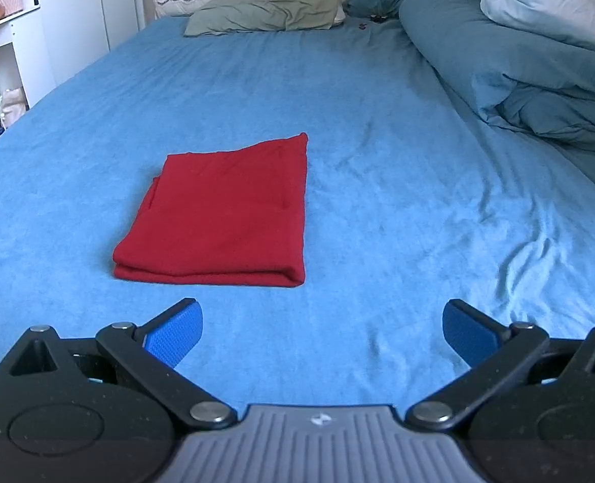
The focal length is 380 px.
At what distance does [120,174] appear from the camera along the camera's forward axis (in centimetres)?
62.3

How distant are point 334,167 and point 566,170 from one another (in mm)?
432

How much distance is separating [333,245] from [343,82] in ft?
1.835

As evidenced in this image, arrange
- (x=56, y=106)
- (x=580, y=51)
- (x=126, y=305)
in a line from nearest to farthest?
(x=126, y=305) → (x=580, y=51) → (x=56, y=106)

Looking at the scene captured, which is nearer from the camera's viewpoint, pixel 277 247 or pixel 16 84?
pixel 277 247

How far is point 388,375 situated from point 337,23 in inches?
55.37

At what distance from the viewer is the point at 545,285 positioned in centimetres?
38.8

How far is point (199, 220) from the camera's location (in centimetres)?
51.6

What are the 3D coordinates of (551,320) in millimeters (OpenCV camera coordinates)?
(284, 94, 353)

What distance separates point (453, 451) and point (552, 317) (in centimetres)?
41.0

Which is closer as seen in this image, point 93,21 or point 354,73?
point 354,73

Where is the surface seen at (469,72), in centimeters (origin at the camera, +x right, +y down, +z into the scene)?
(34.4, -34.4, 65.9)

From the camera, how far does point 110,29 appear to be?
4.899ft

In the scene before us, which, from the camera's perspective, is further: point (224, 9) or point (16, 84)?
point (224, 9)

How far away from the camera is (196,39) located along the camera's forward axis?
129.7cm

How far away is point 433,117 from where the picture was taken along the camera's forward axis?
0.706m

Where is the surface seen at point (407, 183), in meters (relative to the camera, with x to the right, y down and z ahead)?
(0.167, -0.088, 0.559)

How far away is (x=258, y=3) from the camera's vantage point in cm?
133.3

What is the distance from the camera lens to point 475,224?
1.565ft

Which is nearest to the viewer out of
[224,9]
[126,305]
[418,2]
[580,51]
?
[126,305]

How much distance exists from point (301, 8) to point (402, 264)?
129.5 cm

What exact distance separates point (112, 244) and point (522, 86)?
78.8cm

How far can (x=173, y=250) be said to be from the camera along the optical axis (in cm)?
47.5
